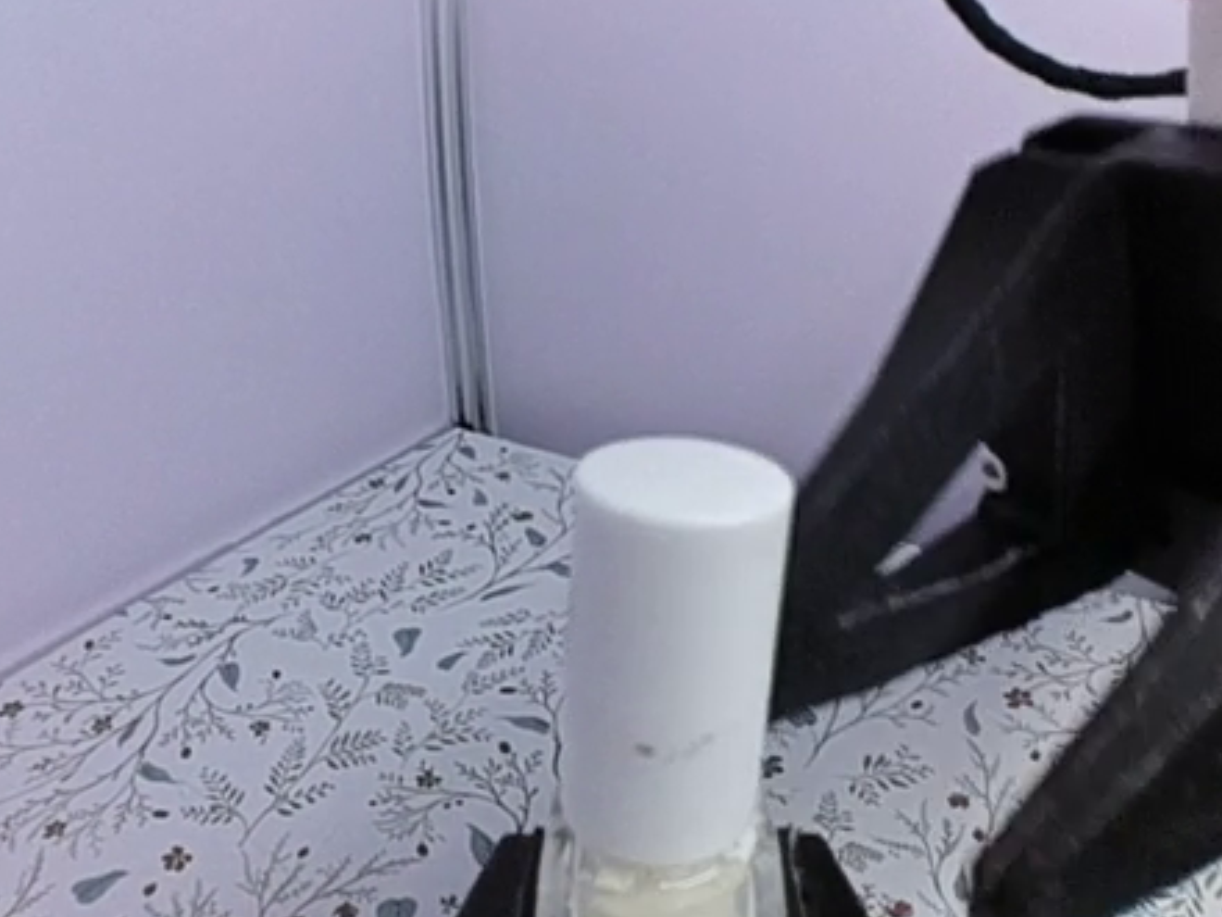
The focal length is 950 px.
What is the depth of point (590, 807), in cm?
6.8
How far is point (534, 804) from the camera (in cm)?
45.4
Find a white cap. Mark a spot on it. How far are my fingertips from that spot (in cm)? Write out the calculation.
Where the fingertips would meet: at (660, 875), depth ≈ 9.4 cm
White cap: at (681, 521), depth ≈ 5.9 cm
Ahead = object depth - fingertip depth = 5.9 - 9.4 = -3.5 cm
Right of the fingertips ≈ 0.1 cm
Down from the fingertips ≈ -4.4 cm
Distance = sqrt(ahead^2 + right^2 + down^2) = sqrt((-3.5)^2 + 0.1^2 + (-4.4)^2) = 5.6 cm
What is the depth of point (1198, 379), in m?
0.120
